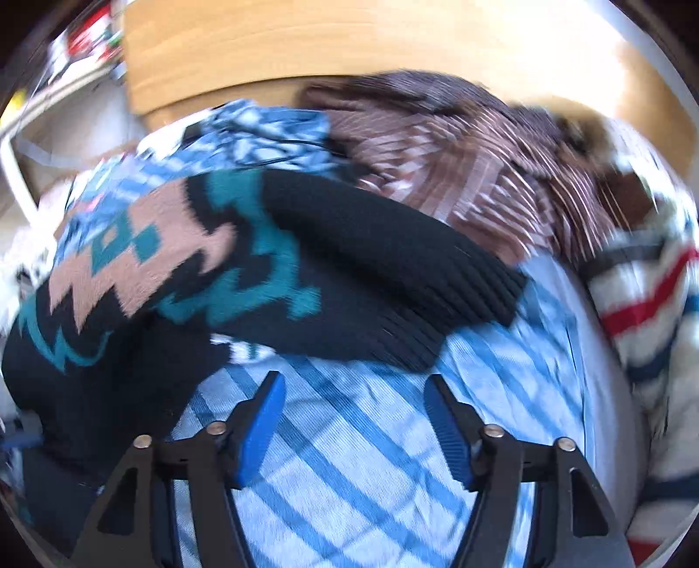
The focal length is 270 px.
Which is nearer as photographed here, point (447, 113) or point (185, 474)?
point (185, 474)

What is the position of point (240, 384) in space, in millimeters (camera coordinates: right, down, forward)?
(-76, 59, 167)

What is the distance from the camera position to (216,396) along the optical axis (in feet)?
0.520

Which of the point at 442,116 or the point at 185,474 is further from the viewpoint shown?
the point at 442,116

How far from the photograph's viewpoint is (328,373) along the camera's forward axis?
184 millimetres

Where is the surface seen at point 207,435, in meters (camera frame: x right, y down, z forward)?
(-0.045, 0.043, 0.068)

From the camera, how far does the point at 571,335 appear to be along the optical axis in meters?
0.217

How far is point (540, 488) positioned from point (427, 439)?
0.113 m

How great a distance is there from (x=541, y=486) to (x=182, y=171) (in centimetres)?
44.0

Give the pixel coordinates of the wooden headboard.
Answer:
[350,48]

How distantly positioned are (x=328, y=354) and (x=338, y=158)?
0.875 ft

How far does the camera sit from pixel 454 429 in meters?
0.078

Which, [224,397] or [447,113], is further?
[447,113]

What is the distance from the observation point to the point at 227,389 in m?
0.163

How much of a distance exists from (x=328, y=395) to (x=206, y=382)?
0.087 meters

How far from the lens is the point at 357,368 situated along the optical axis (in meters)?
0.188

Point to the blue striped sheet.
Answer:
(350,459)

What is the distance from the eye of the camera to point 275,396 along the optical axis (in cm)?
10.1

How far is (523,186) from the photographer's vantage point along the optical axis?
250 mm
